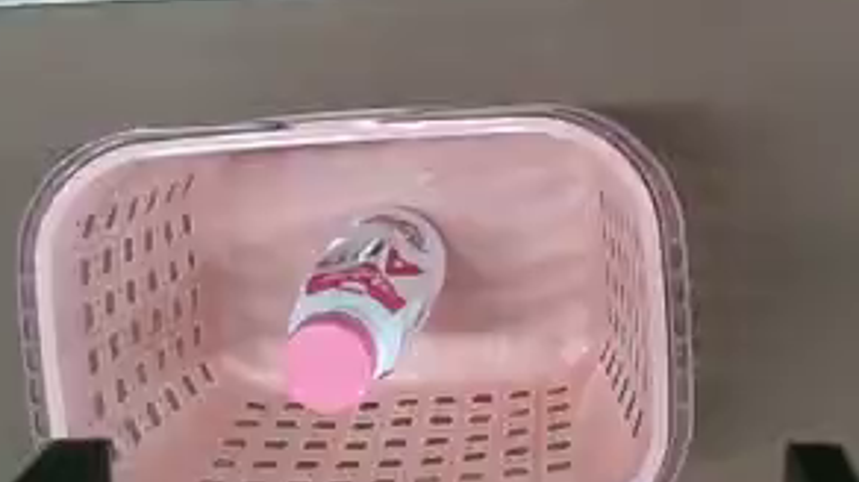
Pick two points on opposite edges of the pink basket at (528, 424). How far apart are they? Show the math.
True span ≈ 29.6 cm
Edge pixels: (26, 350), (687, 315)
Span in the image = √((687 - 26)² + (350 - 315)²) = 662 px
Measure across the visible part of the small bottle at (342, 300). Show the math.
True span ≈ 5.4 cm
Edge pixels: (306, 282), (411, 335)
Span in the image = √((411 - 306)² + (335 - 282)²) = 118 px
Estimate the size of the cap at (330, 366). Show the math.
True span ≈ 3.9 cm
Edge pixels: (330, 318), (330, 412)
Span in the image = 412 - 318 = 94 px
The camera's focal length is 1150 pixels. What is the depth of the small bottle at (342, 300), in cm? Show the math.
Distance from the camera = focal length · true span / span in the image = 1150 · 5.4 / 118 = 52.6 cm
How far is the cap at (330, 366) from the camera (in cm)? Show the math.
Distance from the camera = focal length · true span / span in the image = 1150 · 3.9 / 94 = 47.7 cm
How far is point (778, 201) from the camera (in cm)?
67.0
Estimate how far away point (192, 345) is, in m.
0.656
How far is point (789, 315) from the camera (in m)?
0.674
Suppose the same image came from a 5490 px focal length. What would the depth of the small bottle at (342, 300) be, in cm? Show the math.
Distance from the camera = focal length · true span / span in the image = 5490 · 5.4 / 118 = 251.2 cm
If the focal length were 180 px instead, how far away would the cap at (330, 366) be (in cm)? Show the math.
Distance from the camera = focal length · true span / span in the image = 180 · 3.9 / 94 = 7.5 cm
